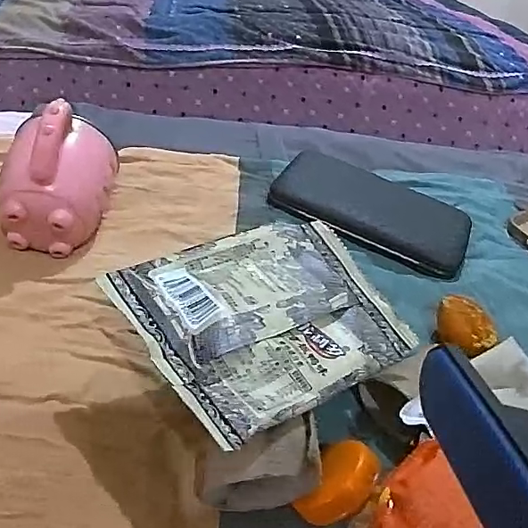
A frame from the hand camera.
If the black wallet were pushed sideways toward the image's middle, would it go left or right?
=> left
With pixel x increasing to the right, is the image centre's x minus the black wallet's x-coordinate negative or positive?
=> negative
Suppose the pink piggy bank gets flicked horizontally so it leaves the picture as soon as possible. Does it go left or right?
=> left
